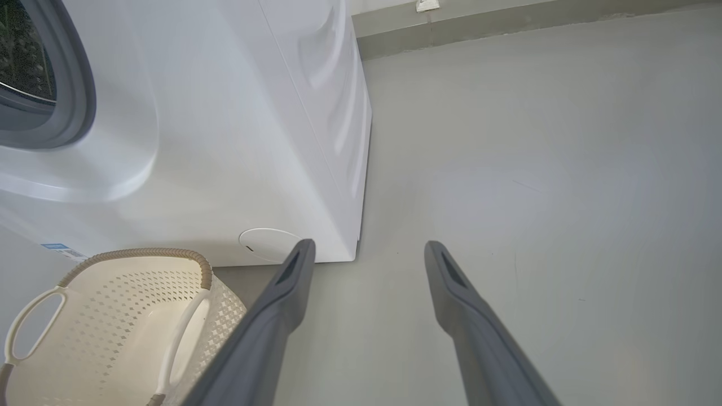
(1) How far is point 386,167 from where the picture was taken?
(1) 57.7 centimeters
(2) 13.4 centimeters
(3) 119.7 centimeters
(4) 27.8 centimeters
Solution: (1) 57.7 centimeters
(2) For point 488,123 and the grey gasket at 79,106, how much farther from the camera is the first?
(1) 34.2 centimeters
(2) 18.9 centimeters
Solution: (1) 34.2 centimeters
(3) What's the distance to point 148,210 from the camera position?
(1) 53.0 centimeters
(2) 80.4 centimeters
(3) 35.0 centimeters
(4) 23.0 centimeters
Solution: (3) 35.0 centimeters
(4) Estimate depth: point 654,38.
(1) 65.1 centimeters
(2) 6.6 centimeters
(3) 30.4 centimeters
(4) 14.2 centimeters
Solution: (1) 65.1 centimeters
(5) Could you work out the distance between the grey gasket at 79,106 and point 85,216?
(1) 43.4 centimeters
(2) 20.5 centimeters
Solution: (2) 20.5 centimeters
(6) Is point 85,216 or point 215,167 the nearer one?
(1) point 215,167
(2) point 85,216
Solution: (1) point 215,167
